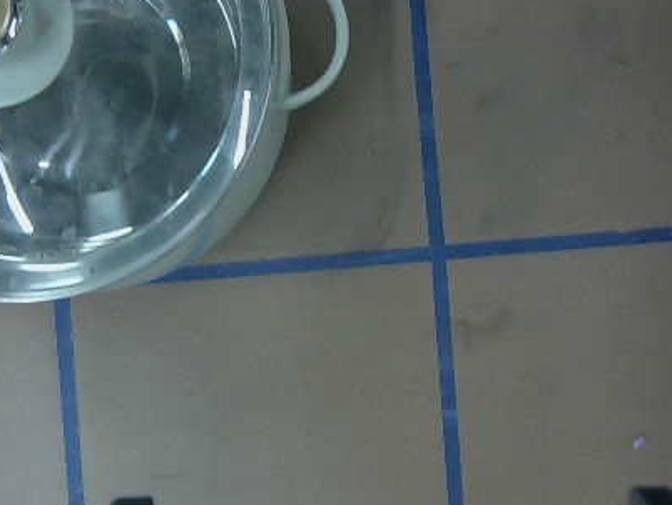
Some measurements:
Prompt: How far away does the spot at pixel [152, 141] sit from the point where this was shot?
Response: 43.7 cm

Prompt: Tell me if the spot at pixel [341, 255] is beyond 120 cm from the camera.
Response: no

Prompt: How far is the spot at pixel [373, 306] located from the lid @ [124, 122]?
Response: 19.2 cm

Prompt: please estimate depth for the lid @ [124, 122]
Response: 44.5 cm

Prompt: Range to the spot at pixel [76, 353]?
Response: 49.8 cm

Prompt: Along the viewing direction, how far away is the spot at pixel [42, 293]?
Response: 36.1 cm

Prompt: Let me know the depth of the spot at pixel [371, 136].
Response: 49.5 cm

